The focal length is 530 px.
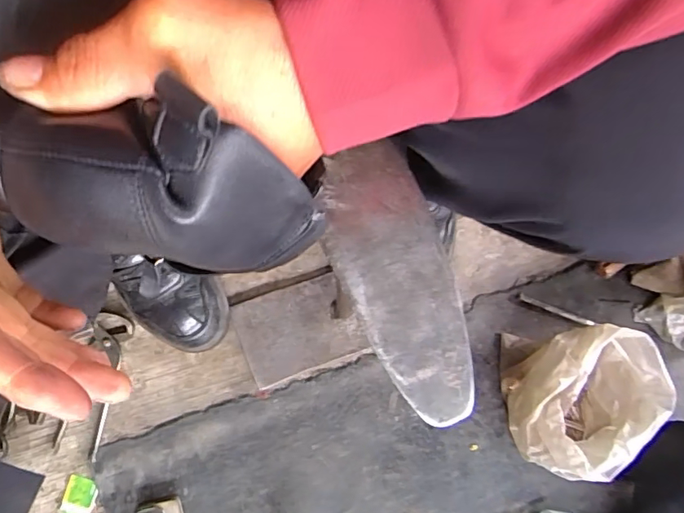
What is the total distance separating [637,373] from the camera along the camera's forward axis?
525mm

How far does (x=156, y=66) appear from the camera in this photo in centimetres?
16.4

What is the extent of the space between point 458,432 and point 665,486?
0.194 meters

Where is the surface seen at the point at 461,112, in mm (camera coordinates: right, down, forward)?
(43, -52, 204)

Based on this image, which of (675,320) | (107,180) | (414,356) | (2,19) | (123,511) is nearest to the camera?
(107,180)

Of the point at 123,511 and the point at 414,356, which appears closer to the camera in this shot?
the point at 414,356

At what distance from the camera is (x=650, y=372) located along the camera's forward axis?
52.0 cm

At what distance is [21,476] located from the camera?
1.568 feet

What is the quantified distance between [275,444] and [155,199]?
0.451 m

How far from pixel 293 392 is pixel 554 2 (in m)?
0.472

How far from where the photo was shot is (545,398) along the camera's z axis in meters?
0.529

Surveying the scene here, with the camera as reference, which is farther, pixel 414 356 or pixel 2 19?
pixel 414 356

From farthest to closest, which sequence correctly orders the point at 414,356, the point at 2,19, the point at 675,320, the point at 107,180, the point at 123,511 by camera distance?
the point at 675,320
the point at 123,511
the point at 414,356
the point at 2,19
the point at 107,180

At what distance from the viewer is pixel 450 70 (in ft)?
0.586

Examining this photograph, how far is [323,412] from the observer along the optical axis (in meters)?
0.568

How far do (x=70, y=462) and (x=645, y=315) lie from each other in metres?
0.657

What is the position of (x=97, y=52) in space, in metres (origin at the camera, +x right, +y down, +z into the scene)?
(-0.079, -0.065, 0.169)

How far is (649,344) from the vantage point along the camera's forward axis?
1.746 ft

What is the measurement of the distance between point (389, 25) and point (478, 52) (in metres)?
0.031

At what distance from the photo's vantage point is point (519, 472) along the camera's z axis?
564 mm

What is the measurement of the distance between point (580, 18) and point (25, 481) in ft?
1.861

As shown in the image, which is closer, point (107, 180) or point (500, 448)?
point (107, 180)

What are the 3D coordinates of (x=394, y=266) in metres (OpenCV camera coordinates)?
(0.025, 0.006, 0.260)
